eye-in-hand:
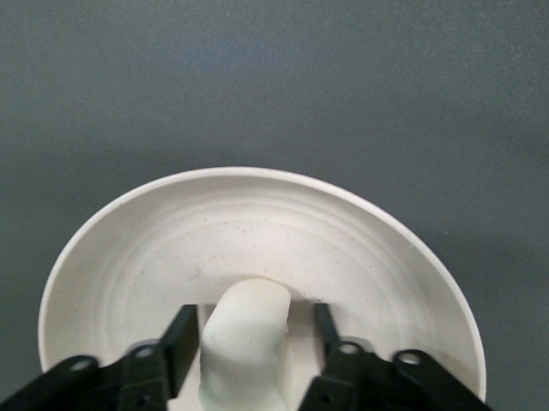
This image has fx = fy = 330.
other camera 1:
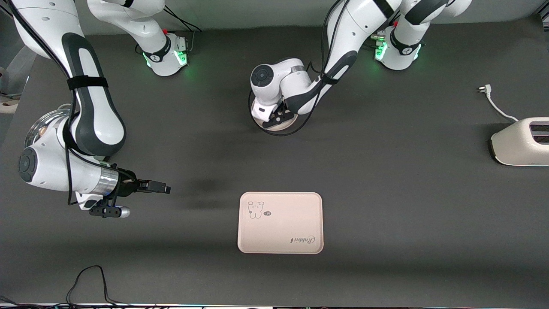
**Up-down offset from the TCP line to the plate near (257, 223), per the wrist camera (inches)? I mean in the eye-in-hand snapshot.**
2.2 up

